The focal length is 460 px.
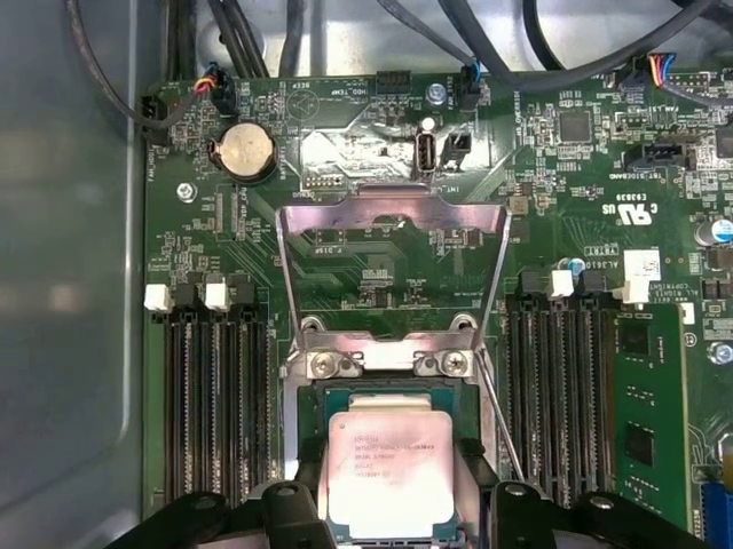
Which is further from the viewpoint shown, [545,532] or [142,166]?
[142,166]

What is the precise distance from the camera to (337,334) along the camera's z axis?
0.529 ft

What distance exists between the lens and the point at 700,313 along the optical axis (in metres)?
0.16

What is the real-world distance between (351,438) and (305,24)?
0.546 feet

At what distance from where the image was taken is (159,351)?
165 mm

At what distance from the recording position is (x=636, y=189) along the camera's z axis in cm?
16.7

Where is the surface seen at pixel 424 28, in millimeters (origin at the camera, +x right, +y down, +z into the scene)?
(25, -105, 187)

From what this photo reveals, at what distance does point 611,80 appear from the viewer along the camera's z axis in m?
0.17

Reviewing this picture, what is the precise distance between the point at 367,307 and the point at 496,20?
13.1cm

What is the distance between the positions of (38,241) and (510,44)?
7.20 inches

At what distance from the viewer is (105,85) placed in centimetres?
13.9

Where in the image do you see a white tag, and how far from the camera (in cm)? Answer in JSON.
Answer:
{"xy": [643, 265], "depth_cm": 16.5}

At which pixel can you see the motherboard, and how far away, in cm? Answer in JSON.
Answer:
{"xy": [551, 172], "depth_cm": 16.8}

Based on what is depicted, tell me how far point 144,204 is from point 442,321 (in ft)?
0.39

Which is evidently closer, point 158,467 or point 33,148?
point 33,148

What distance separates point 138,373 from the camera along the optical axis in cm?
16.3

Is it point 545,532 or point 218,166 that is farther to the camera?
point 218,166

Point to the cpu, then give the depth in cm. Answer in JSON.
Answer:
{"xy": [389, 470], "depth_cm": 15.4}

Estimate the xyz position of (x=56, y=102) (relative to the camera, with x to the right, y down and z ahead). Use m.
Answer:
(-0.087, -0.050, 0.127)

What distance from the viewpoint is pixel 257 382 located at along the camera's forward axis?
164 mm
